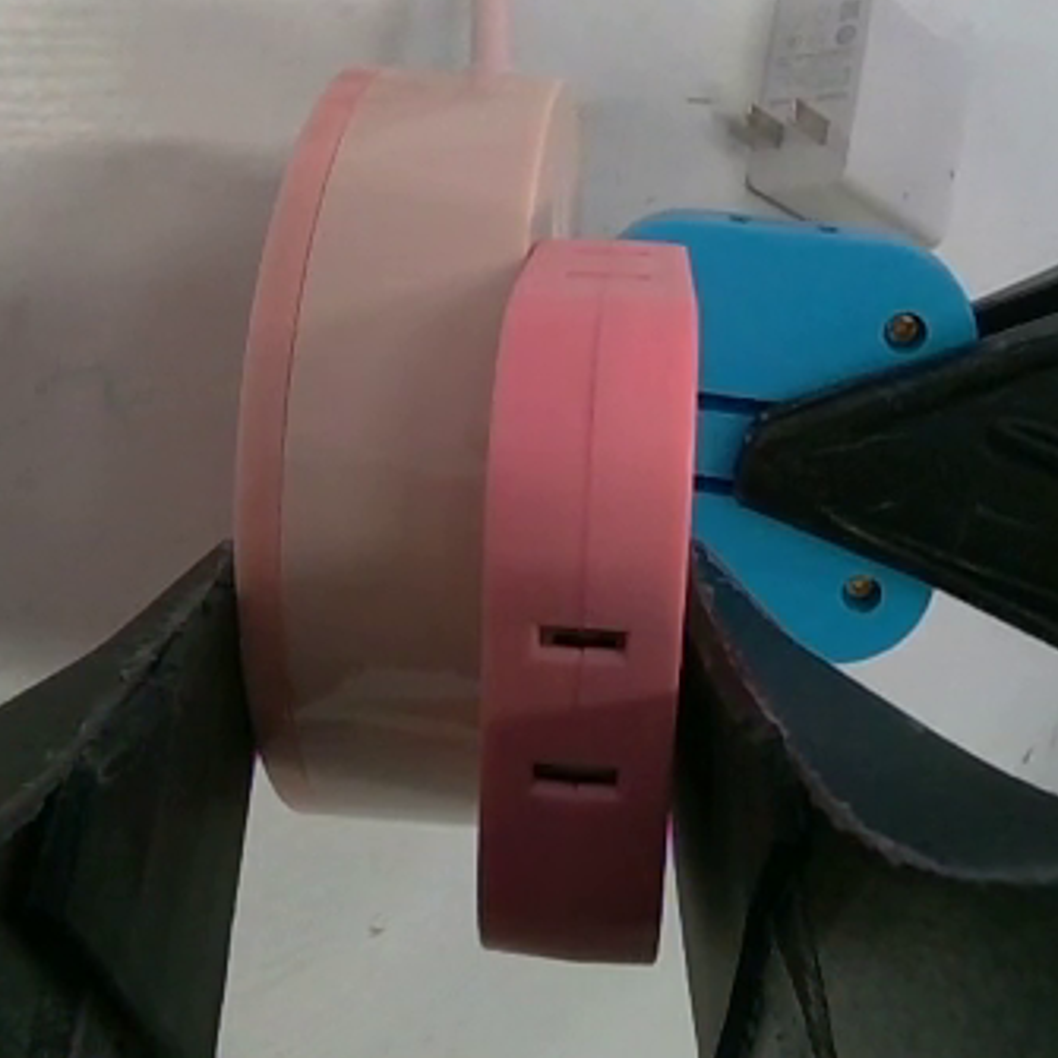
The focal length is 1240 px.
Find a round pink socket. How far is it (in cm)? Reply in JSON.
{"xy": [595, 377], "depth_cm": 11.4}
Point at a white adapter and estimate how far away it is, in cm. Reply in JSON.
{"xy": [854, 124], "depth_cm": 29.8}
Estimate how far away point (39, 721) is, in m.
0.092
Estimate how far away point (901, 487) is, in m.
0.171
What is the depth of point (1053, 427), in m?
0.163
